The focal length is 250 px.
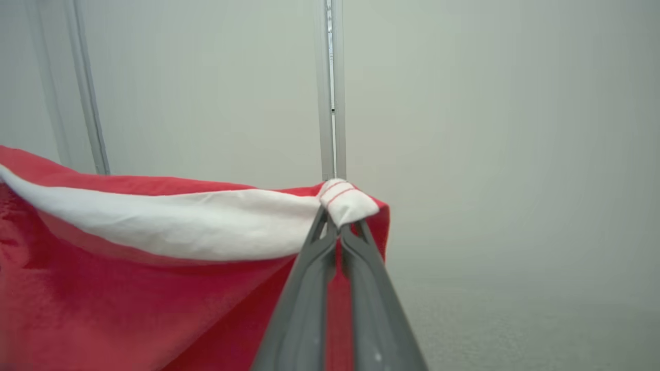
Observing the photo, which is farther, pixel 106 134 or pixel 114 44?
pixel 106 134

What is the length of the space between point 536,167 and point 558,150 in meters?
0.060

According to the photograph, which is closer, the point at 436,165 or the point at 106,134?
the point at 436,165

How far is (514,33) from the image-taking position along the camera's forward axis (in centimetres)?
58.3

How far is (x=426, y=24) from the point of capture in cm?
63.5

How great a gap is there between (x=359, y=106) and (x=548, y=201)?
0.548m

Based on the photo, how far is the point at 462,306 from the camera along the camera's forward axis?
38.5 centimetres

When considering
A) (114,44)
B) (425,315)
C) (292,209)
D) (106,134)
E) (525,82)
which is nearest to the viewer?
(292,209)

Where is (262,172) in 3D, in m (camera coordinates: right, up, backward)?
(-0.228, 0.039, -0.858)

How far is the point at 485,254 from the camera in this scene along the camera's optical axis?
698 mm

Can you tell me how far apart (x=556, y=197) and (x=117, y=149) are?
152.7 cm

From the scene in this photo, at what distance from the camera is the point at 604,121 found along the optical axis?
56.2 cm

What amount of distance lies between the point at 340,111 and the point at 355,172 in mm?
185

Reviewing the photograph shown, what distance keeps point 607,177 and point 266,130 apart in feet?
3.005

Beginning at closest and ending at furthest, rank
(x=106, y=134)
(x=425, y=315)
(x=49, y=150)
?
(x=425, y=315) < (x=49, y=150) < (x=106, y=134)

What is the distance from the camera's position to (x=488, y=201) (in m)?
0.670

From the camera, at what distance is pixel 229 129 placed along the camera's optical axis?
33.90 inches

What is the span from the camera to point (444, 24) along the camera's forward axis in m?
0.623

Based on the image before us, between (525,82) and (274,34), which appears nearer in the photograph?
(525,82)

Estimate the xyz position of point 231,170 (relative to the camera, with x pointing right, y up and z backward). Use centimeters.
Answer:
(-34.6, 4.9, -89.2)

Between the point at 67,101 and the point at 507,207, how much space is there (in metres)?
1.588

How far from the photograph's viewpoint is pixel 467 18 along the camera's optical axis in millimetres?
606

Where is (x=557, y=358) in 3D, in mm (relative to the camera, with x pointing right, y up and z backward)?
(272, -208, -287)
